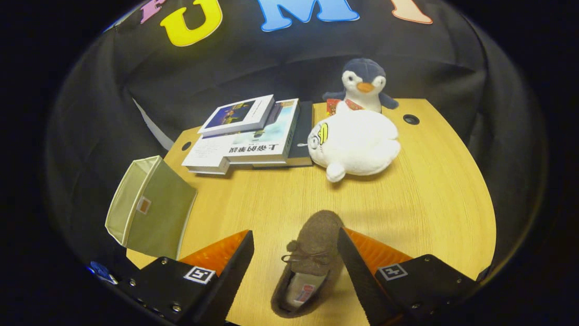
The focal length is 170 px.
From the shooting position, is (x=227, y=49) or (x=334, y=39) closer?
(x=334, y=39)

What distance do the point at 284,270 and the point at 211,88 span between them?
76.5cm

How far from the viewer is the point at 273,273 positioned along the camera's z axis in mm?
246

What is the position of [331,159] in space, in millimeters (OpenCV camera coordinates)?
(77, -8, 305)

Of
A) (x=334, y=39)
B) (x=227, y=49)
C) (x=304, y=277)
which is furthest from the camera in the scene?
(x=227, y=49)

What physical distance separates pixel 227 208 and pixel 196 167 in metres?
0.170

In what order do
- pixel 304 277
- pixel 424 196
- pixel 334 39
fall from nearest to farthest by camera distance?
1. pixel 304 277
2. pixel 424 196
3. pixel 334 39

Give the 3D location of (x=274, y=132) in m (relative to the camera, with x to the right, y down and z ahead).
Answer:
(-0.036, -0.083, 0.401)

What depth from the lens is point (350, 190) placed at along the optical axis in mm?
333

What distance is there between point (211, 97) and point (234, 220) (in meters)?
0.610

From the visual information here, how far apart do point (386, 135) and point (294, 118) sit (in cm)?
25.5

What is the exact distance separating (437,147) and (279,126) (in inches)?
17.48

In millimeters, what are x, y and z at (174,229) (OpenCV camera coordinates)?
(-302, 200, 329)

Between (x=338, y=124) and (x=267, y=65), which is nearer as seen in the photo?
(x=338, y=124)

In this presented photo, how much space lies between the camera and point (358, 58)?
42.7 cm

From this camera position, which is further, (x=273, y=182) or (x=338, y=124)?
(x=273, y=182)

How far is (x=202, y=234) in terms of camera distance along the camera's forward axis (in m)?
0.338

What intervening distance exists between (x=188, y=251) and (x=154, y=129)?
904mm

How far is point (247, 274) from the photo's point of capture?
25.1cm

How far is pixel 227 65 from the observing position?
1.696ft

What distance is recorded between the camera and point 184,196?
0.388 metres

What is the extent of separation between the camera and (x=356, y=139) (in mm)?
270

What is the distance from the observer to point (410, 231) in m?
0.231
